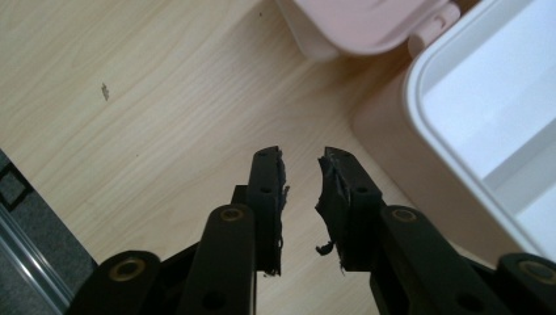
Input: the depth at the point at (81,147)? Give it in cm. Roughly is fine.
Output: 26 centimeters
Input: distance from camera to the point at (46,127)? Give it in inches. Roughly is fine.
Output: 10 inches
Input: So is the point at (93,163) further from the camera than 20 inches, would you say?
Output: no
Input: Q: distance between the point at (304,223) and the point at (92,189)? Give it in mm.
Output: 198 millimeters
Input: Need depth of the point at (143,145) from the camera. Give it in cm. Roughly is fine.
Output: 26 centimeters
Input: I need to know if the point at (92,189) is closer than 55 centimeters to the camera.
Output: yes
